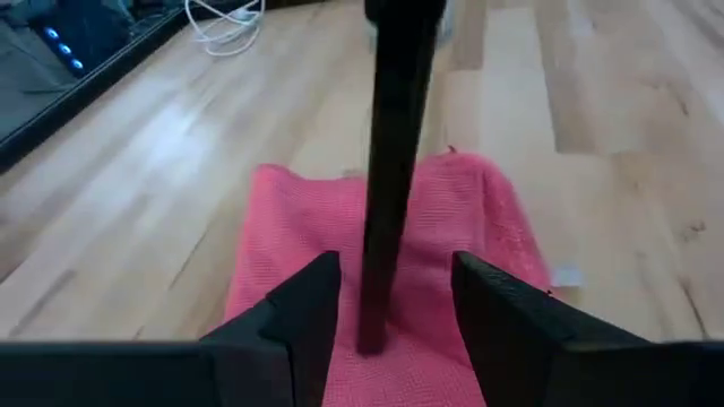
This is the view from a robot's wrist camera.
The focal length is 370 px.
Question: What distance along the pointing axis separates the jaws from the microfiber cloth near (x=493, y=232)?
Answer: That'd be 7.3 cm.

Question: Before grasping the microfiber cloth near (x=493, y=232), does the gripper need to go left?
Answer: nope

